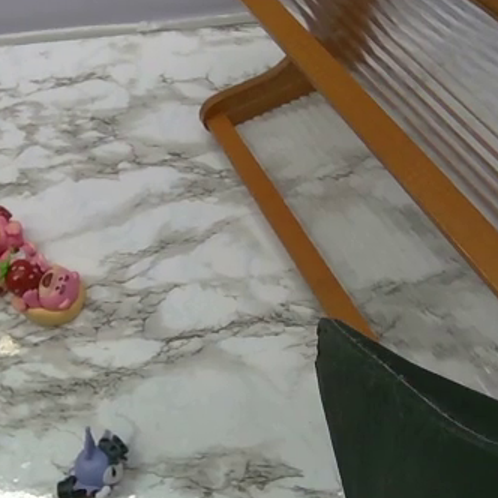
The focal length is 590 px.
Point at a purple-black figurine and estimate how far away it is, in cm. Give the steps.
Position in the image: (98, 467)
Edge pixels: (75, 461), (116, 482)
Span in the image = sqrt((116 - 75)^2 + (482 - 461)^2) = 46 px
Actual span: about 3.2 cm
Depth = focal length * actual span / span in the image = 590 * 3.2 / 46 = 41.0 cm
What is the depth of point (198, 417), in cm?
44.2
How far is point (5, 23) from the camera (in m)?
0.77
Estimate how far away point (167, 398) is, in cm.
45.6
